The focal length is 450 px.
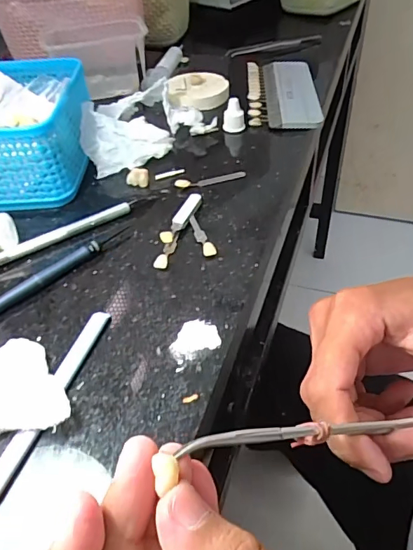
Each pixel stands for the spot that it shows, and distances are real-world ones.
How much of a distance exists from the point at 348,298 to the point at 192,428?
0.306ft

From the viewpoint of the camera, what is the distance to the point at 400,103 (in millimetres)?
1191

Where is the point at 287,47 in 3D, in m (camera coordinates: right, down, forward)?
(0.109, -0.307, 0.608)

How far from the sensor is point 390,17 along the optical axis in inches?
37.61

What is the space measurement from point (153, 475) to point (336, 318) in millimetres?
114

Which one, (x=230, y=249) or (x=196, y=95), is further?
(x=196, y=95)

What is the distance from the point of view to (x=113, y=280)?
0.921 ft

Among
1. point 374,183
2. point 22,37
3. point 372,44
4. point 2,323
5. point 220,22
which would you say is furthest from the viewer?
point 374,183

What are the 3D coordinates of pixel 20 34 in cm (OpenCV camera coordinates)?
(-21.1, -27.3, 51.8)

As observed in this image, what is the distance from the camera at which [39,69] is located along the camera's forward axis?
1.279ft

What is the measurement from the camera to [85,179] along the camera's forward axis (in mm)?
359

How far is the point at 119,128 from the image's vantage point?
36.9 cm

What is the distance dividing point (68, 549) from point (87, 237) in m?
0.24

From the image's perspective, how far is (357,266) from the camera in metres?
1.47

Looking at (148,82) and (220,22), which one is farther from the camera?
(220,22)

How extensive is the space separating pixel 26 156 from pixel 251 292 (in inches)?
7.18

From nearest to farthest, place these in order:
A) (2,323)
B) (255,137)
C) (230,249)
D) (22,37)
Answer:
(2,323) → (230,249) → (255,137) → (22,37)

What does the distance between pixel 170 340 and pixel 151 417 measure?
46 mm

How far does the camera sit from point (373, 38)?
3.313 ft

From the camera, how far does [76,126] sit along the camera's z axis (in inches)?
13.99

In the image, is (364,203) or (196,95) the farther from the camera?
(364,203)

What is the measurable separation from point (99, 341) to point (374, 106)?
116.9 centimetres

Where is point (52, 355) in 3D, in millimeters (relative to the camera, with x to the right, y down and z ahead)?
(-84, 44, 243)
